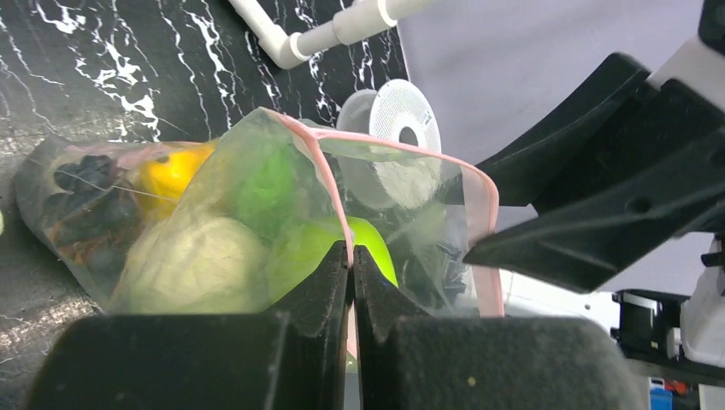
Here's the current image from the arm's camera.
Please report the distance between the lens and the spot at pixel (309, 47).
42.7 cm
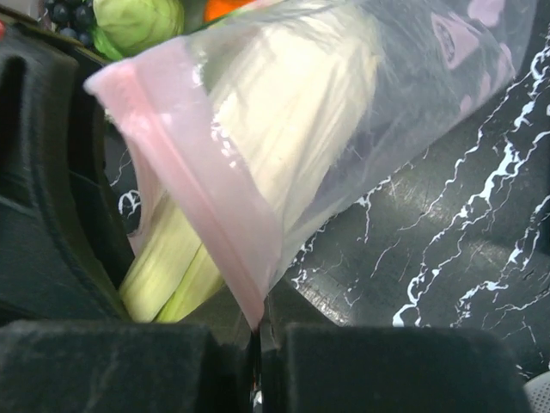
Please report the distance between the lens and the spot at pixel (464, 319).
39.8 cm
